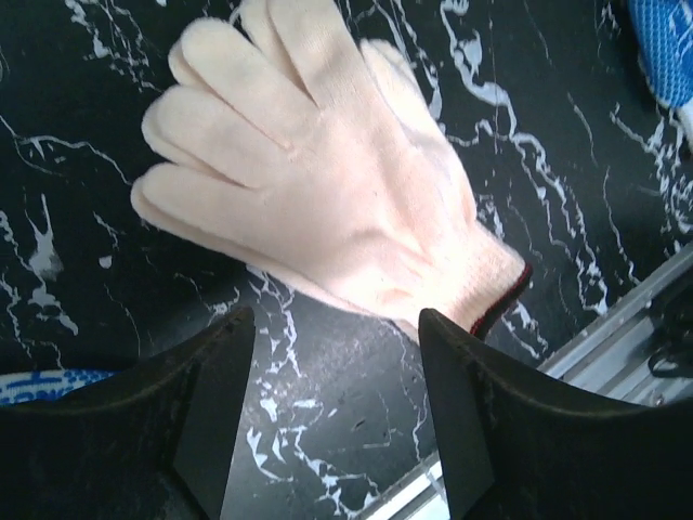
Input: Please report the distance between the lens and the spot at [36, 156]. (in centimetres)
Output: 18.7 centimetres
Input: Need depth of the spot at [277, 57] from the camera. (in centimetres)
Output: 20.8 centimetres
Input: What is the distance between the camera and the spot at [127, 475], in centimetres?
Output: 6.2 centimetres
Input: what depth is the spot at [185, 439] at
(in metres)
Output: 0.081 metres
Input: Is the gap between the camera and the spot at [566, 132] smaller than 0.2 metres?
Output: no
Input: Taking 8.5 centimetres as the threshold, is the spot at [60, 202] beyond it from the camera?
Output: yes
